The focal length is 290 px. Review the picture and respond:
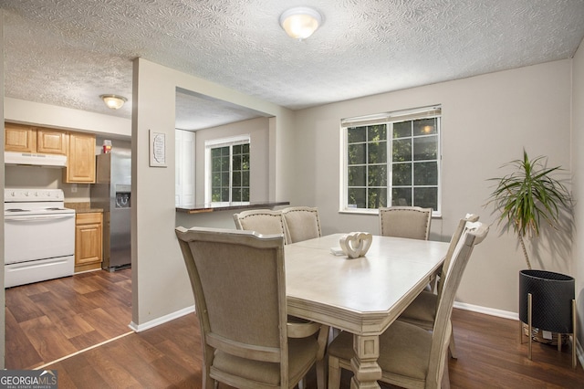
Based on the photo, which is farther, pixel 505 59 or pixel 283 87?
pixel 283 87

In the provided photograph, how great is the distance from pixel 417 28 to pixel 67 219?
15.7ft

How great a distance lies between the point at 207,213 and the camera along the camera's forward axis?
3145 mm

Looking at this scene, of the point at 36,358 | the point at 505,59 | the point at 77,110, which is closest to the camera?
the point at 36,358

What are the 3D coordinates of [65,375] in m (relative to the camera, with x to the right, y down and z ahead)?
(-1.47, 1.17, 1.87)

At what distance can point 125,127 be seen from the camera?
4625 millimetres

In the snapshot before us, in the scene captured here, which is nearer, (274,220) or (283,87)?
(274,220)

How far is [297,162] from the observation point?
427 cm

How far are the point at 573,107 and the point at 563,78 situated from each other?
1.00 feet

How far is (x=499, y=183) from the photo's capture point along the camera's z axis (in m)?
2.81

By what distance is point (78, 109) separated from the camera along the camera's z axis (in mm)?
4121

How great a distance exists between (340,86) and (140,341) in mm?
3115

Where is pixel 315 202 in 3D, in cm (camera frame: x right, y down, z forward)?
(33, 11, 407)

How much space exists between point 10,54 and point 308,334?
3313 millimetres

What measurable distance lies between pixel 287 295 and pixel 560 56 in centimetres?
308

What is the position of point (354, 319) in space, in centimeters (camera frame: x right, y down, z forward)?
(22, 45, 103)

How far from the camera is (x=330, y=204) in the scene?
3.92 m

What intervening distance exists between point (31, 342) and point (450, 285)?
3.02m

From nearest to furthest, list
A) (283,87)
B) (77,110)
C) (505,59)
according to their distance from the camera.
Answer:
(505,59), (283,87), (77,110)

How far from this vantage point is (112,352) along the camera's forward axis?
2.14 m

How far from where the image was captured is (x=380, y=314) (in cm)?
102

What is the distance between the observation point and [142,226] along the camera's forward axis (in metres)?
2.55

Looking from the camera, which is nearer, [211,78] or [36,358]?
[36,358]
